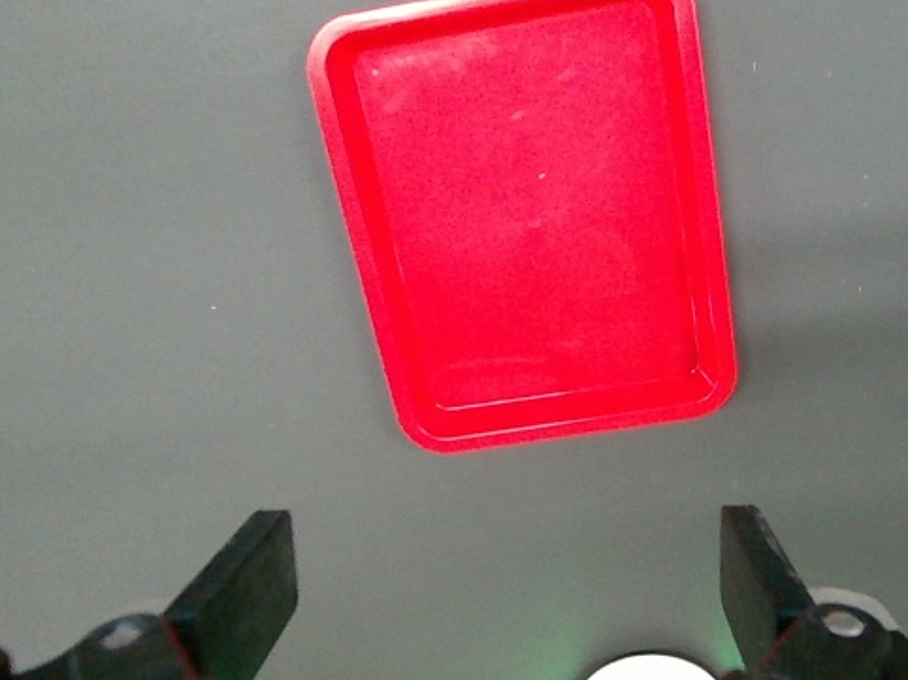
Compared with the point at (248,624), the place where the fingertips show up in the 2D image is higher.
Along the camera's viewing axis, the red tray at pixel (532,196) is 21 inches out.
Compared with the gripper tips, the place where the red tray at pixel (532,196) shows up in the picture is higher.
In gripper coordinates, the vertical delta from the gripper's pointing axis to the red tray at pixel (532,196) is 4 inches up.
